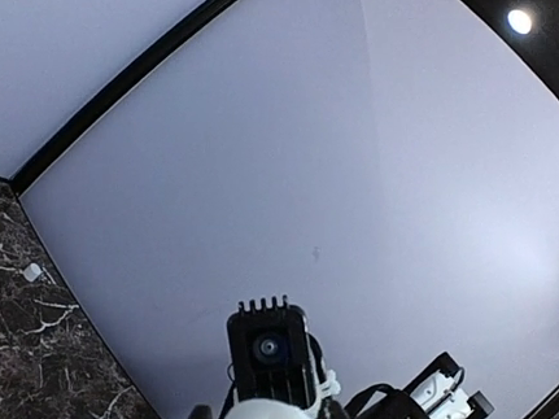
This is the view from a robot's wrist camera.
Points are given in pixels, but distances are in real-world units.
Prompt: how far the spot at (x=57, y=253) from the spot at (x=466, y=193)
Round it. Answer in a sentence.
Response: The spot at (x=57, y=253) and the spot at (x=466, y=193) are 0.80 m apart.

Prompt: At what distance from the camera does the spot at (x=328, y=23) appear? Round it. Answer in a sentence.
Response: The camera sees the spot at (x=328, y=23) at a depth of 0.81 m.

Prompt: What's the 3D distance the spot at (x=507, y=295) to the spot at (x=426, y=114)? Round it. Answer in a sentence.
Response: The direct distance between the spot at (x=507, y=295) and the spot at (x=426, y=114) works out to 0.36 m.

Prompt: What is the depth value of the spot at (x=507, y=295)? Round it. Answer in a sentence.
Response: Seen from the camera, the spot at (x=507, y=295) lies at a depth of 0.71 m.

Prompt: the depth at the spot at (x=335, y=260)? Round it. Answer in a sentence.
Response: The camera's distance to the spot at (x=335, y=260) comes out to 0.77 m.

Prompt: camera to the spot at (x=57, y=253) distance pls
Round it. Answer in a sentence.
Response: Looking through the camera, the spot at (x=57, y=253) is about 0.84 m away.

Prompt: Find the distance between the spot at (x=466, y=193) and the camera. Round it. Answer in a sentence.
Response: From the viewpoint of this photo, the spot at (x=466, y=193) is 0.74 m away.

Prompt: Say whether the spot at (x=445, y=326) is located less than 0.4 m from the camera that shot this. Write 1 for yes and 0 for no.
Response: 0

